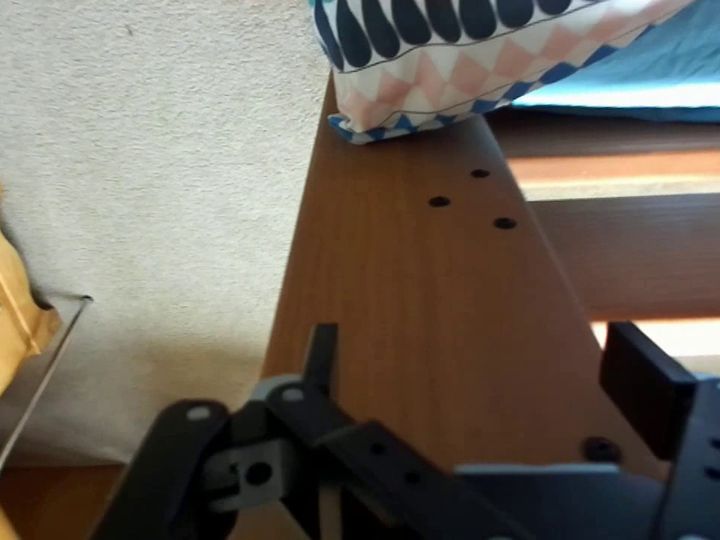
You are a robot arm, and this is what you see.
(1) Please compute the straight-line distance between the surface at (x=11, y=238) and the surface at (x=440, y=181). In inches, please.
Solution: 43.7
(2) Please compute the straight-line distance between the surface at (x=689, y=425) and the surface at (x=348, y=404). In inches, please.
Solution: 4.4
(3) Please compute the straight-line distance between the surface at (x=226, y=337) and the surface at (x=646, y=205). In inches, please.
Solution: 41.9
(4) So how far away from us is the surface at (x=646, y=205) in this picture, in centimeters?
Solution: 35.8
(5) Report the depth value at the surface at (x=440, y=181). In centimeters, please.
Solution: 31.6
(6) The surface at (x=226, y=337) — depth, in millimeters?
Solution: 1277
